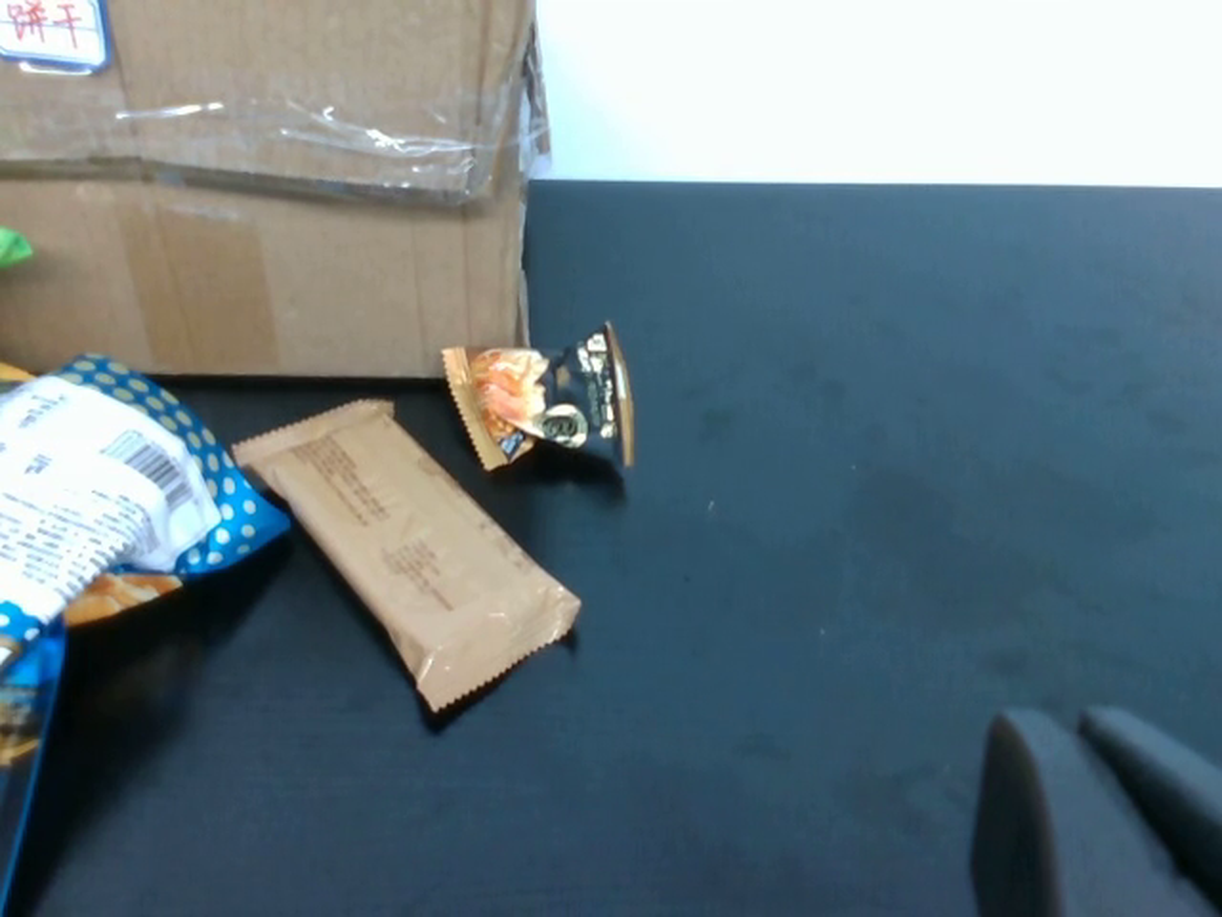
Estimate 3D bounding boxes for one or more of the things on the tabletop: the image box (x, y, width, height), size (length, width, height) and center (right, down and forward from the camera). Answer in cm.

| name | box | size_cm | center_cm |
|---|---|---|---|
| brown snack packet | [233, 401, 347, 310] | [14.0, 6.0, 1.6] | [-7.6, 2.9, 42.1] |

